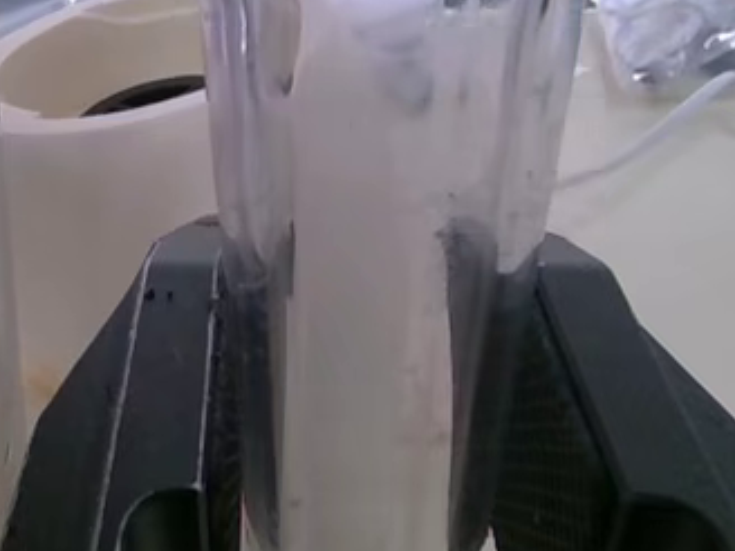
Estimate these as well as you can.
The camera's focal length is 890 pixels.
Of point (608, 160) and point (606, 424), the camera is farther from point (608, 160).
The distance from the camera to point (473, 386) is 8.0 cm.
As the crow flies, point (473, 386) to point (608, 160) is 35.7 cm.
